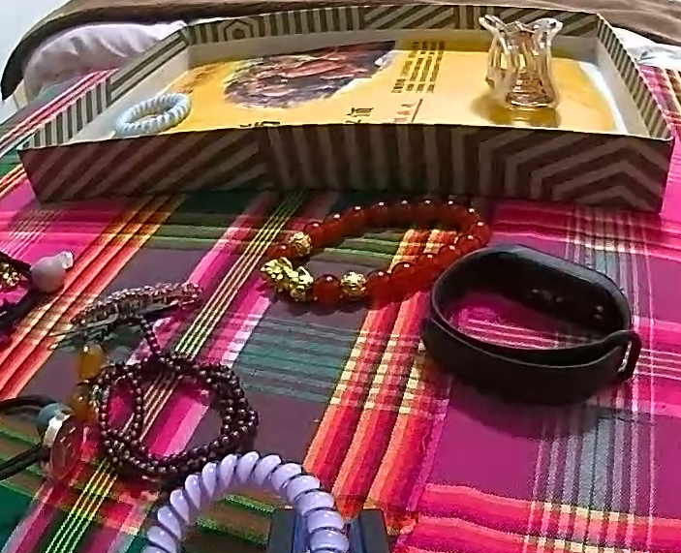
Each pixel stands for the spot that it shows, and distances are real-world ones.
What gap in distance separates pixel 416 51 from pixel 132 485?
0.37 meters

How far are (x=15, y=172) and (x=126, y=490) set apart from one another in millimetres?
295

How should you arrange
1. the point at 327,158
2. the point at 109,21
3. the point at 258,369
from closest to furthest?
the point at 258,369, the point at 327,158, the point at 109,21

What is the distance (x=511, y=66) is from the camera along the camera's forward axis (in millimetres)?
295

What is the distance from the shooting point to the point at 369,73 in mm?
380

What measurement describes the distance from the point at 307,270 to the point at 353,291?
0.03m

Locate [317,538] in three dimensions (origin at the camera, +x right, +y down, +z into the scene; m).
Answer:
(-0.005, 0.055, 0.117)

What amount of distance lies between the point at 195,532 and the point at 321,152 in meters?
0.17

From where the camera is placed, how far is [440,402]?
16.6cm

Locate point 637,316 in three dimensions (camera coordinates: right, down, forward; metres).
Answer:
(0.101, 0.010, 0.185)

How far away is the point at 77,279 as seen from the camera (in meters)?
0.24

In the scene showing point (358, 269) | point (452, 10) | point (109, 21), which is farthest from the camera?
point (109, 21)

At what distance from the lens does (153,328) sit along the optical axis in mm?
208

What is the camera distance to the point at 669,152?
8.40 inches

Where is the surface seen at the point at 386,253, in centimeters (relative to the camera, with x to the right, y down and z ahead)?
(1.7, -0.9, 22.7)

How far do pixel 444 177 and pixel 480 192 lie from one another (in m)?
0.02

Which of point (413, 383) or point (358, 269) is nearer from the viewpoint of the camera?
point (413, 383)

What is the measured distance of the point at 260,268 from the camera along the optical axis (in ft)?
0.75

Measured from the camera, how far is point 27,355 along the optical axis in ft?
0.68

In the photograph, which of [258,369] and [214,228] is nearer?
[258,369]

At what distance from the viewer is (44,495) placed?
15.3 cm

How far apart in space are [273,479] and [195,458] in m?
0.04
